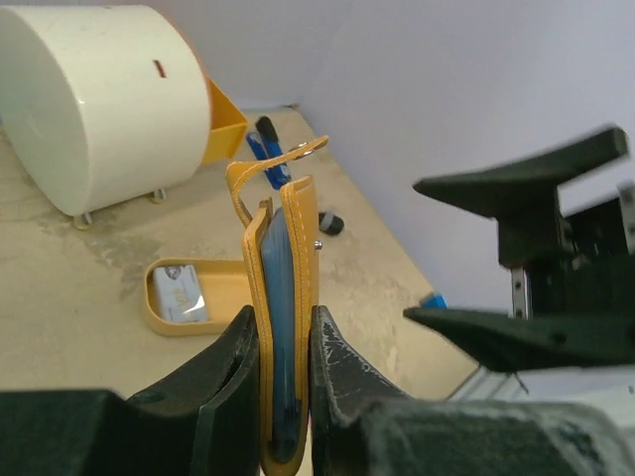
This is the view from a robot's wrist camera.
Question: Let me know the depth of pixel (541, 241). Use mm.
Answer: 277

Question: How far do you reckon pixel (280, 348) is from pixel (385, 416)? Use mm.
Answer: 89

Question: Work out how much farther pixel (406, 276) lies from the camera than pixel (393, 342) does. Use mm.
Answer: 126

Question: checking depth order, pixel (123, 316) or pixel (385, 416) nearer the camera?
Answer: pixel (385, 416)

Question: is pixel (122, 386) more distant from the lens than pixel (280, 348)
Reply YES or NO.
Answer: YES

